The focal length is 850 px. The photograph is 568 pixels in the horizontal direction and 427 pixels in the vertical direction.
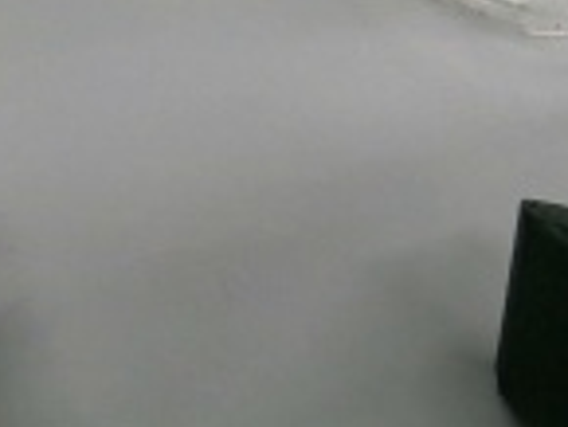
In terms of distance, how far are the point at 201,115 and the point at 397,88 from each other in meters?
0.031

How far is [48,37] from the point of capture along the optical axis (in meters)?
0.132

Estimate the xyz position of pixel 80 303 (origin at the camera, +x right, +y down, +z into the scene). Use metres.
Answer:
(-0.027, 0.012, 0.111)

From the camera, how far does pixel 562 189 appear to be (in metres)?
0.130

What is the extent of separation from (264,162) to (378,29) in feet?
0.107

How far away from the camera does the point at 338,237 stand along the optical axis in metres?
0.121

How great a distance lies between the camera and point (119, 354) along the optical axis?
10.8cm

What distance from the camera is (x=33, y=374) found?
10.5cm

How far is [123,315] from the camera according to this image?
4.36 inches

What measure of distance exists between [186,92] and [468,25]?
4.8 centimetres

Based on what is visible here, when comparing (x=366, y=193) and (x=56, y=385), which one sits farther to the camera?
(x=366, y=193)

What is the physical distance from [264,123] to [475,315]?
4.1cm

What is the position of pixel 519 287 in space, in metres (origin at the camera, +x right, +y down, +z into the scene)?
(0.024, 0.008, 0.095)

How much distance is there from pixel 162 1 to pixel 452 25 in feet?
0.155

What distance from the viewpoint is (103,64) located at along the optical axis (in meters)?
0.131

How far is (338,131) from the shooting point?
13.0 cm

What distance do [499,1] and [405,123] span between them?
3.1cm

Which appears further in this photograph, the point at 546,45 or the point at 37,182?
the point at 546,45

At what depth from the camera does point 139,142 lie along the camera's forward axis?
124 millimetres

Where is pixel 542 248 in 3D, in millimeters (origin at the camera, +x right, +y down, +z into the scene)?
(25, 4, 91)
